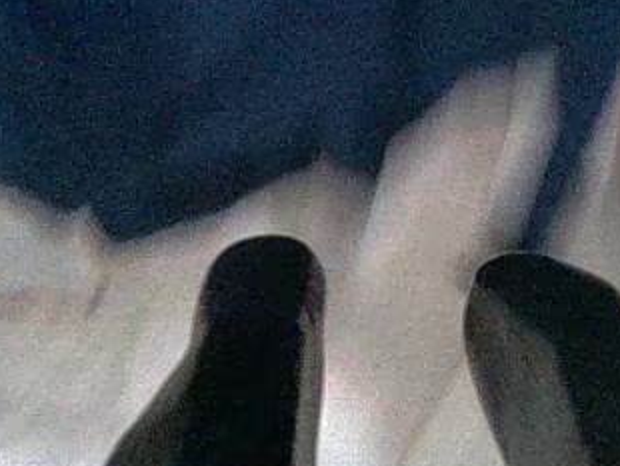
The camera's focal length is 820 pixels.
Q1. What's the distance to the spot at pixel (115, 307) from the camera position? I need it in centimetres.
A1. 87.4

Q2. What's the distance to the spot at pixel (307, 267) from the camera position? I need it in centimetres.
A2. 9.5

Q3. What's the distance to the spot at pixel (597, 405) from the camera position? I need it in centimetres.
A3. 6.7

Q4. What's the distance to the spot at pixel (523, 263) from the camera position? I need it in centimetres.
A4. 9.5

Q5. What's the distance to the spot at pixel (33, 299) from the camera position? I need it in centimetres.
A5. 87.9

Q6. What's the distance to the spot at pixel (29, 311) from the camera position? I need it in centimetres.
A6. 87.3

